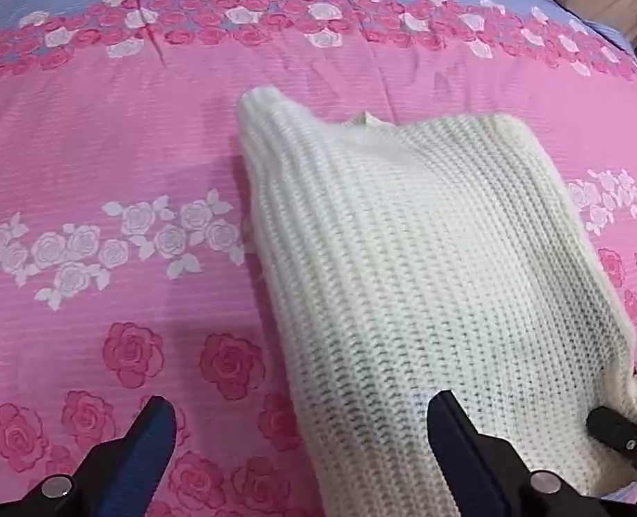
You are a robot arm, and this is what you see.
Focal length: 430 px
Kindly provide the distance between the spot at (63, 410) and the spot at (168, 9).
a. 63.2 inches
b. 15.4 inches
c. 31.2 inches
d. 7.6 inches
b.
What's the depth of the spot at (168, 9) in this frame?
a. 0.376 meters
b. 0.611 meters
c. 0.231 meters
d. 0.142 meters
a.
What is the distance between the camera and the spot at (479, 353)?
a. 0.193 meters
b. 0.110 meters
a.
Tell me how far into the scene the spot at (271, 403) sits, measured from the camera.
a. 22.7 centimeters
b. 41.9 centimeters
a.
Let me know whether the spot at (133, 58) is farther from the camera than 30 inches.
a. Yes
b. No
b.
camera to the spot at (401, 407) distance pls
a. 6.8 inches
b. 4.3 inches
a.
